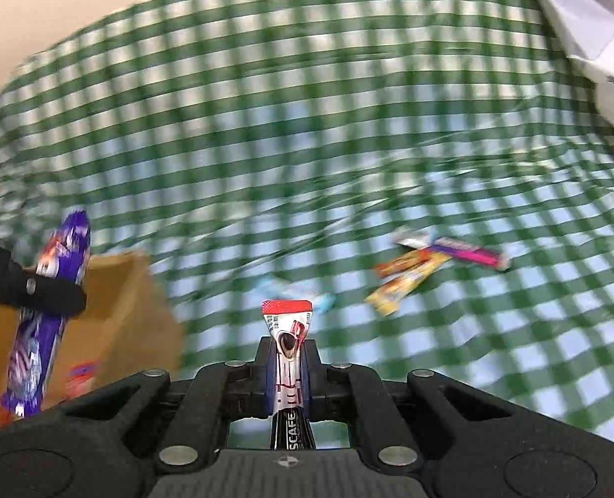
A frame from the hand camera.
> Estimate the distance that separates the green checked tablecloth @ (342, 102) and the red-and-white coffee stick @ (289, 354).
about 57.4 cm
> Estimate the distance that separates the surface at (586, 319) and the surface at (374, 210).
about 35.5 cm
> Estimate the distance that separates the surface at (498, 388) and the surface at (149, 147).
about 65.9 cm
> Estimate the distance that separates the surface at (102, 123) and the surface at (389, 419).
about 72.6 cm
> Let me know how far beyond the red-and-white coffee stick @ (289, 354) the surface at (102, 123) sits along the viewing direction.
about 48.5 cm
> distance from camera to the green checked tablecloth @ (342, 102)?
about 61.0 cm
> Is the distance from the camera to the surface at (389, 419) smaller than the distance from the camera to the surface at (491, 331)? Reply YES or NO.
YES
